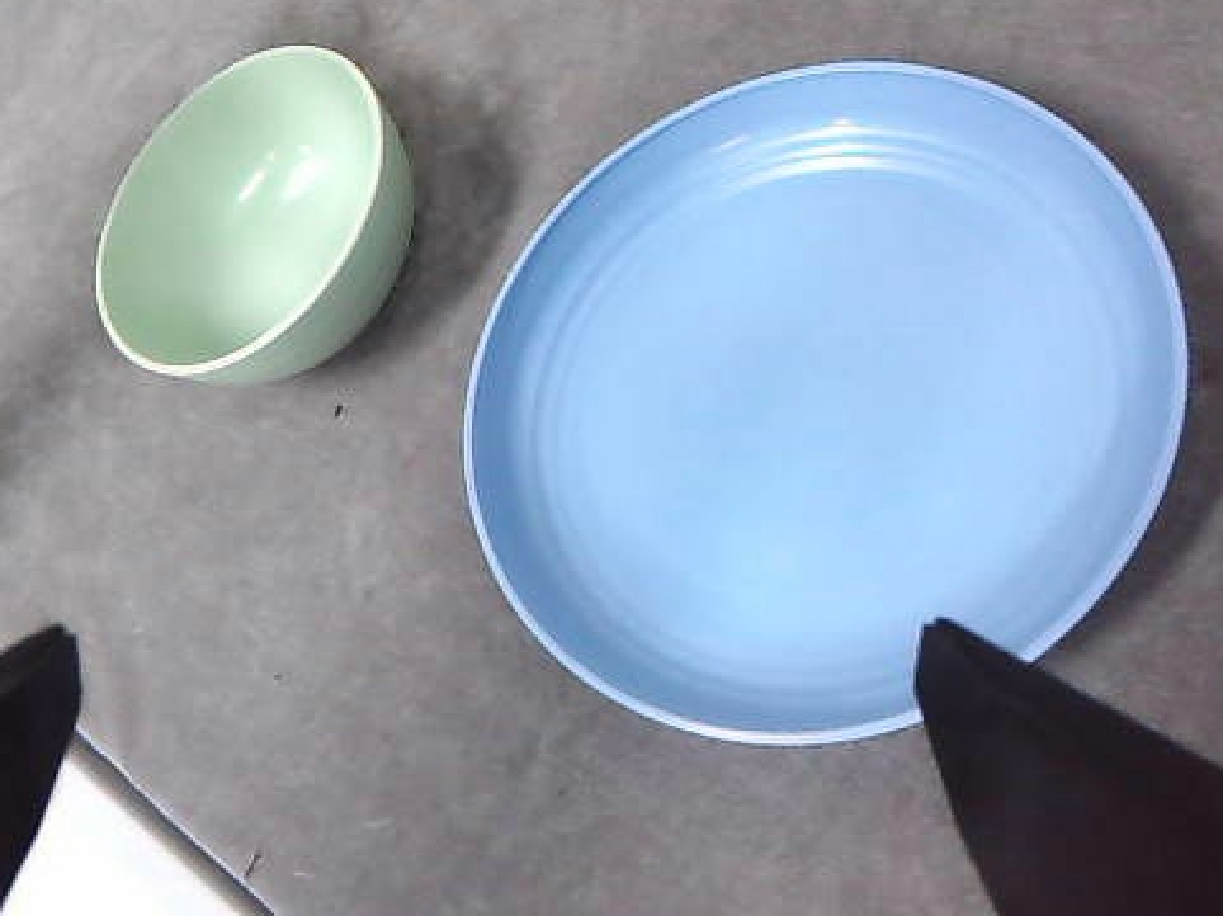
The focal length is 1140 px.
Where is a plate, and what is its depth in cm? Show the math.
Location: (830, 397)
Edges: (493, 575), (1157, 229)
Size in the image = sqrt((1157 - 493)**2 + (575 - 229)**2) = 749 px
Real size ~ 19.7 cm
Depth = focal length * real size / size in the image = 1140 * 19.7 / 749 = 30.0 cm
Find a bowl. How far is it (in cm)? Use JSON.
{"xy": [255, 211], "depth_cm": 48.6}
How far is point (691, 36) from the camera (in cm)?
40.8
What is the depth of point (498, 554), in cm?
34.3
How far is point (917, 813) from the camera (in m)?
0.28
